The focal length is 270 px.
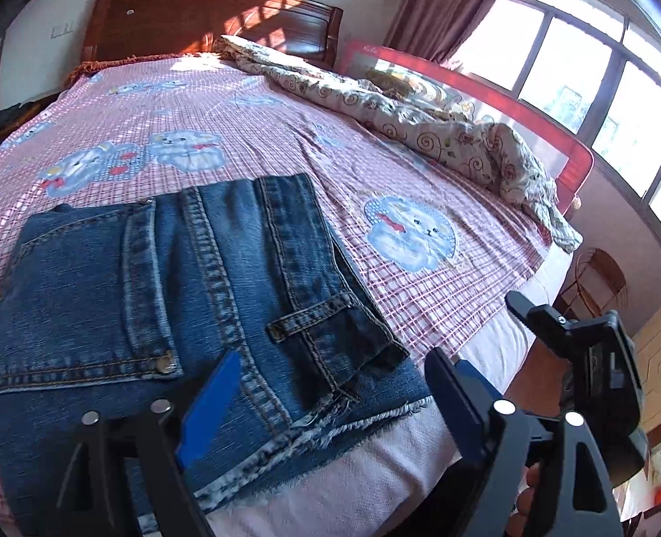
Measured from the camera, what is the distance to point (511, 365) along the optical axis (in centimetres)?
24.8

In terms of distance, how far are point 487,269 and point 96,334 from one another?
0.429m

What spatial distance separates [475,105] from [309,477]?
4.926 ft

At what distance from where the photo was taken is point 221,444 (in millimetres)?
108

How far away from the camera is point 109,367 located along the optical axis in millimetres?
105

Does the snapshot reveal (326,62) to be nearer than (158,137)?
No

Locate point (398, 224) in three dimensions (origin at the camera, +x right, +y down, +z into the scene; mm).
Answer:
(87, -57, 344)

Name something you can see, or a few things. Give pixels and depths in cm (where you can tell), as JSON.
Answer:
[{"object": "wooden headboard", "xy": [207, 22]}, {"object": "pink checked sheet", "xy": [420, 293], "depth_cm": 26.9}, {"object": "red guard rail", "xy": [509, 101], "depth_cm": 90.0}, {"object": "rumpled floral quilt", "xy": [420, 115], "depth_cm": 68.0}]

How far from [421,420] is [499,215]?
1.685 ft

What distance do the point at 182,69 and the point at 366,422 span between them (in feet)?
4.173

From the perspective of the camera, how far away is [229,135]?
0.404 metres

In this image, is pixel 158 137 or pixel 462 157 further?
pixel 462 157

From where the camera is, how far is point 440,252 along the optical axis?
334 millimetres

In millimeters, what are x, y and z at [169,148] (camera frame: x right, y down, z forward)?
(-233, -177, 322)

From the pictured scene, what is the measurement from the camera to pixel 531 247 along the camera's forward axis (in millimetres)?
478

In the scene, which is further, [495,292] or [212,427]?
[495,292]

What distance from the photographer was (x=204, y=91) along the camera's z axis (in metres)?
0.617

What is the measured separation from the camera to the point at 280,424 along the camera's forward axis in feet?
0.423
